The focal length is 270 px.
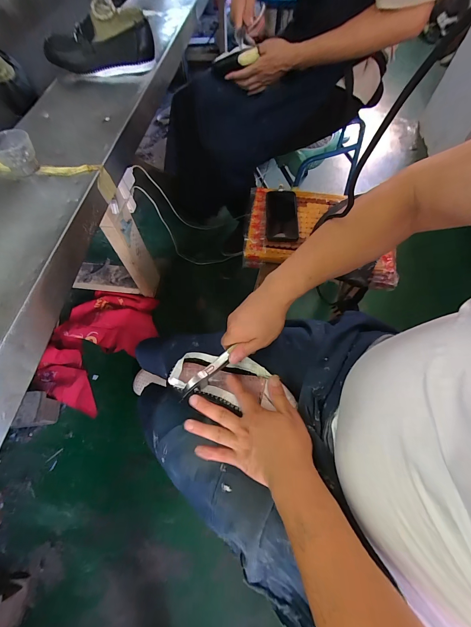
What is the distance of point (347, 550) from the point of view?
27.2 cm

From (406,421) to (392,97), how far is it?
2.016 m

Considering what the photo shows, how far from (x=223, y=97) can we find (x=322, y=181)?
0.783 meters

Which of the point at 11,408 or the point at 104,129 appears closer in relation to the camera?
the point at 11,408

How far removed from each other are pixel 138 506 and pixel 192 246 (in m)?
0.875

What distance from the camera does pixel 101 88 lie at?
0.574 m

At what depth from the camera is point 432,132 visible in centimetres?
135.2

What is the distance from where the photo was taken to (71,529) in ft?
2.573

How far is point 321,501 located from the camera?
30.3 cm

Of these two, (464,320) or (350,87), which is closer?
(464,320)

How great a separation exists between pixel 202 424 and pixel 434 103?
180.4 centimetres

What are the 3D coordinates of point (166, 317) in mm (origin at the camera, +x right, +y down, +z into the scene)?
(-294, 10, 1141)

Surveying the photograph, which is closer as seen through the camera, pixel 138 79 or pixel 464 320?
pixel 464 320

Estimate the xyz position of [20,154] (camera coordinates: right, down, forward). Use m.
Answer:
(-0.351, -0.261, 0.413)

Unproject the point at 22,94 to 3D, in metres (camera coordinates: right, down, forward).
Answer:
(-0.462, -0.476, 0.540)

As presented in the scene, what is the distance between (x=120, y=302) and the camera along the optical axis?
103.9 cm

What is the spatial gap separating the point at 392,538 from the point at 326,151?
1.021 metres

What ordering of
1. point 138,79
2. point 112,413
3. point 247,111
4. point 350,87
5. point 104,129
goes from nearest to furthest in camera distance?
point 104,129 < point 138,79 < point 350,87 < point 247,111 < point 112,413

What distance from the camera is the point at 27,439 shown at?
86.1 centimetres

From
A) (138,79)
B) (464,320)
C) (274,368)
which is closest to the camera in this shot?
(464,320)

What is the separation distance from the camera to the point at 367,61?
625 mm

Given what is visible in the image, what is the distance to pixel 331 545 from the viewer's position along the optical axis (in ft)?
0.894

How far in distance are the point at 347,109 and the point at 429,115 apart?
3.200 ft
